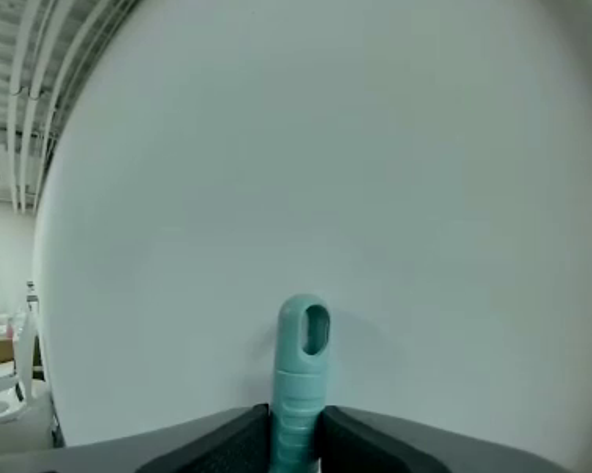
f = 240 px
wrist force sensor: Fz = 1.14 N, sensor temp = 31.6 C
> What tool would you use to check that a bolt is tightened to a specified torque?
A torque wrench
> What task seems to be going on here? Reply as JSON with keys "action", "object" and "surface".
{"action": "holding", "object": "teal handle with a hole in its end", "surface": "plain white"}
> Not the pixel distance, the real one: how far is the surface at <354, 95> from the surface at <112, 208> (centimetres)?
28.2
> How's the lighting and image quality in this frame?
Lighting is dim and flat with a slight green cast, and the image is a bit soft with strong wide-angle distortion.
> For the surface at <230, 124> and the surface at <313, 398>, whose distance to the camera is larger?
surface at <230, 124>
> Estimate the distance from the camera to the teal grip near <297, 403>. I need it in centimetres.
8.4
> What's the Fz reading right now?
1.14 N
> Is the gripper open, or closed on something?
It's closed on an object held between its two fingers.
